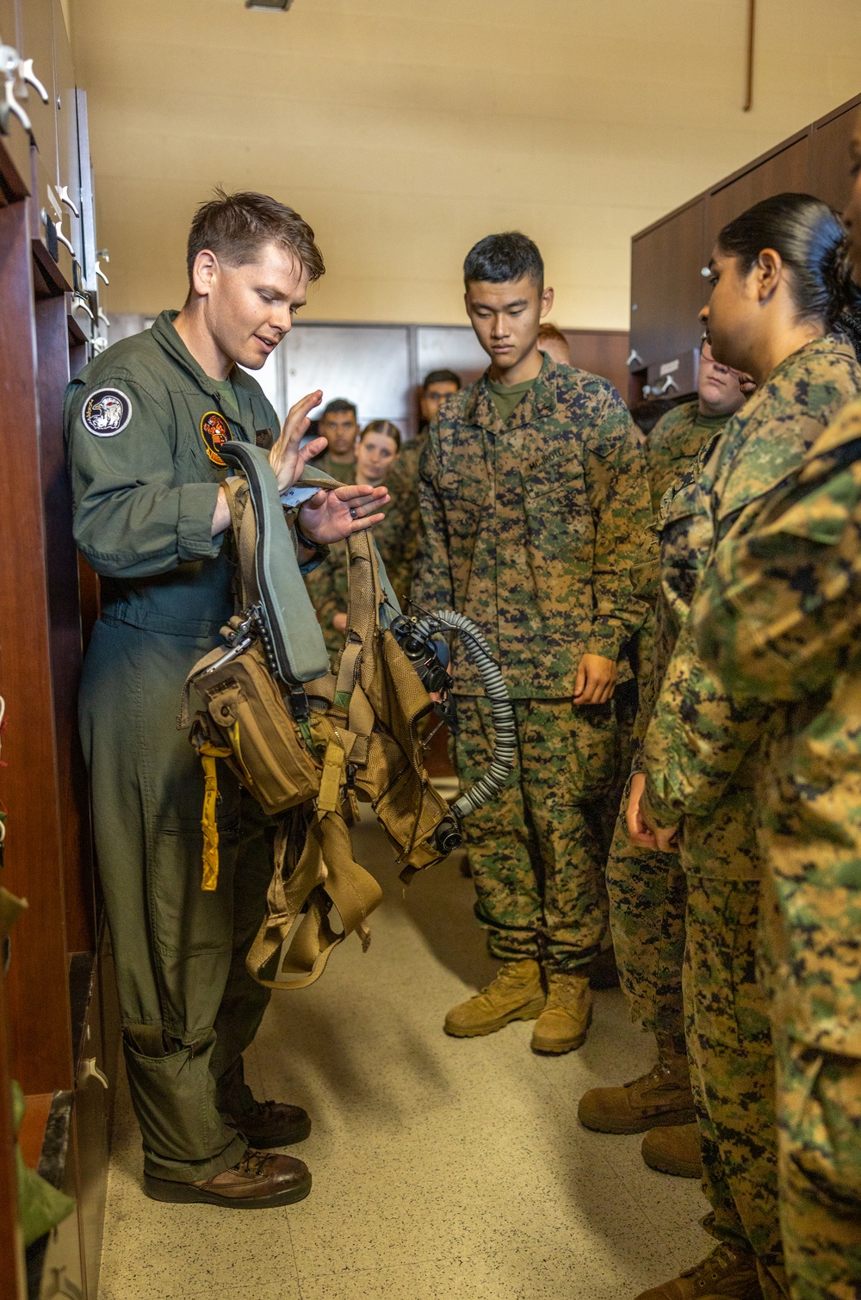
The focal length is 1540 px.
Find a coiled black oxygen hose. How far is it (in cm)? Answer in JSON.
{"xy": [497, 708], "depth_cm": 245.8}
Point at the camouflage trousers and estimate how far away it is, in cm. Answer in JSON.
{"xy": [541, 828], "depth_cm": 318.8}
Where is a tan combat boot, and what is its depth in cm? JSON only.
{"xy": [641, 1101], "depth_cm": 276.3}
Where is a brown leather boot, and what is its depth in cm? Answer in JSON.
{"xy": [239, 1185], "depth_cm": 255.4}
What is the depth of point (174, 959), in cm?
247.8
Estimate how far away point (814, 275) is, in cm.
217.4
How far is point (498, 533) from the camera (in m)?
3.189
